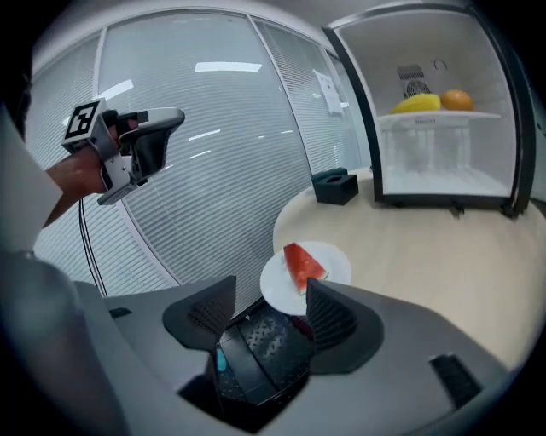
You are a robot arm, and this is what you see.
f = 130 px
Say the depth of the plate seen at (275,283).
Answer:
about 207 mm
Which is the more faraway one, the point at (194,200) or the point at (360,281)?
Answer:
the point at (194,200)
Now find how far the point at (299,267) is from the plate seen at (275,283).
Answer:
about 58 mm
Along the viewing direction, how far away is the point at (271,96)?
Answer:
about 655 mm
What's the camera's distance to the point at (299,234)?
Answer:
about 335 mm
